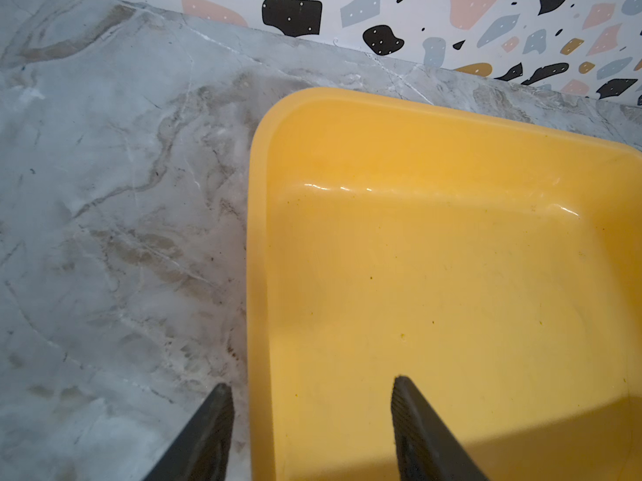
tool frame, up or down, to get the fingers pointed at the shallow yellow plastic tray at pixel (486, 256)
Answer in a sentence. In the gripper's own frame, the vertical direction toward the shallow yellow plastic tray at pixel (486, 256) is down.
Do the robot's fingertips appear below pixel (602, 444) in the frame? No.
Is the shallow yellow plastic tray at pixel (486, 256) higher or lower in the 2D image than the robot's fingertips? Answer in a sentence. The shallow yellow plastic tray at pixel (486, 256) is higher in the 2D image.
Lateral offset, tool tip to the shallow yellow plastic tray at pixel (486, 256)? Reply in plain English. For the shallow yellow plastic tray: 133 millimeters to the right.
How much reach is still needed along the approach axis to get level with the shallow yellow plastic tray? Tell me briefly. 125 millimeters or so.
